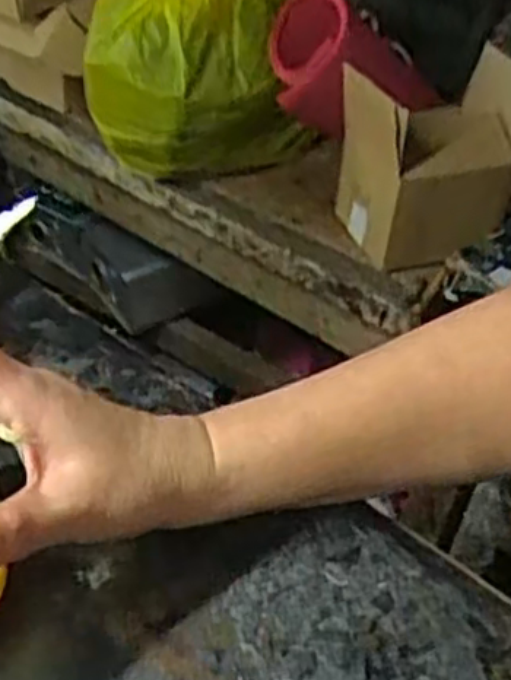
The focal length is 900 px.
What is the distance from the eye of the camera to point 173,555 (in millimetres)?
368

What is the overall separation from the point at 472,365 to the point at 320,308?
0.652m

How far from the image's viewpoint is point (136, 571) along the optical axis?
1.179 ft

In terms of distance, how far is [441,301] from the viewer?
0.719 metres

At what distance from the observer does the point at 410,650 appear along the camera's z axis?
33.6 centimetres

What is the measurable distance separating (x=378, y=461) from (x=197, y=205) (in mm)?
778

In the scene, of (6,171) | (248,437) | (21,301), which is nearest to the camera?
(248,437)

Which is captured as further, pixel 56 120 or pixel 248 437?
pixel 56 120

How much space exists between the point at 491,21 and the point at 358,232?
42.37 inches

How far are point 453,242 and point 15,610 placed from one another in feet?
2.468

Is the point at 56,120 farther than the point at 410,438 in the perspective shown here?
Yes

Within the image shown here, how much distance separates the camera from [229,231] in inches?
42.78

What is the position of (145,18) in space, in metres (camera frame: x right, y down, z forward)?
(-0.120, -0.330, 1.013)

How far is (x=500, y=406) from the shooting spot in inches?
14.57

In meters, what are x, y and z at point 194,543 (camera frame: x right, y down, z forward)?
(-0.025, 0.087, 0.376)

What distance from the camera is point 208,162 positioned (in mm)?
1089

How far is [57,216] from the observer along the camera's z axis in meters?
1.339

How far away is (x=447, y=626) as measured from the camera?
34.7 centimetres

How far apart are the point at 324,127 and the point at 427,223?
0.672 ft

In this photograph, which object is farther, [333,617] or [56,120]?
[56,120]

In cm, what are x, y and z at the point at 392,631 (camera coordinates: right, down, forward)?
(5.3, 11.3, 34.3)

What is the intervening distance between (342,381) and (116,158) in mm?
845

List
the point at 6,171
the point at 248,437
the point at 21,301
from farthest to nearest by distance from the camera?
the point at 6,171
the point at 21,301
the point at 248,437
